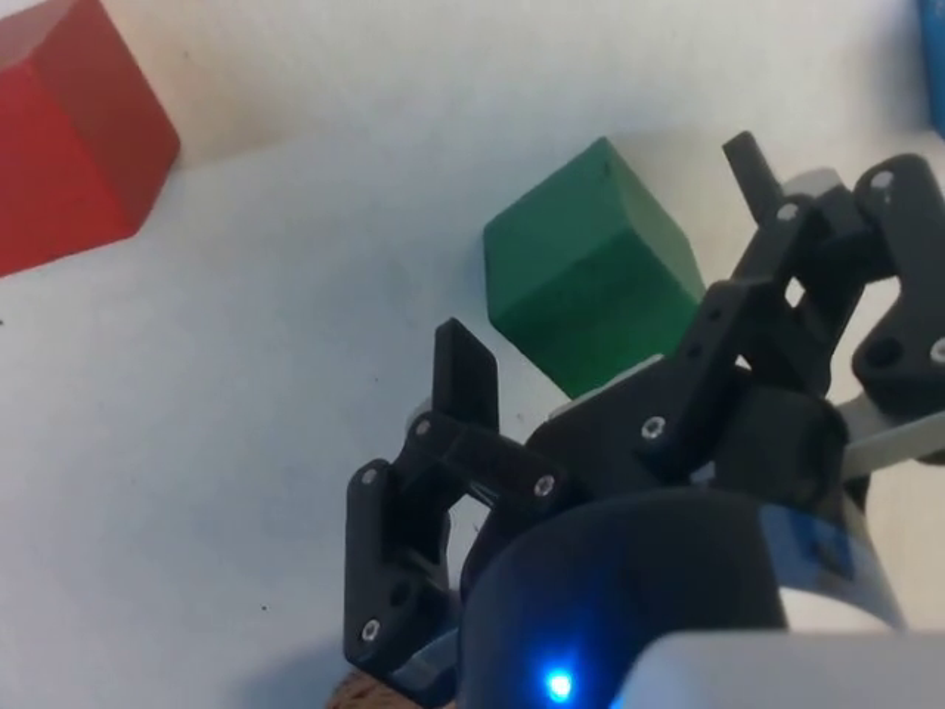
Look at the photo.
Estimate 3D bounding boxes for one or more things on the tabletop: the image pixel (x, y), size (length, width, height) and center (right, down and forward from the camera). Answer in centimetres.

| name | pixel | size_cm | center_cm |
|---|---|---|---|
| green cube | [588, 275] | [4.9, 4.1, 5.5] | [3.5, -2.8, 26.8] |

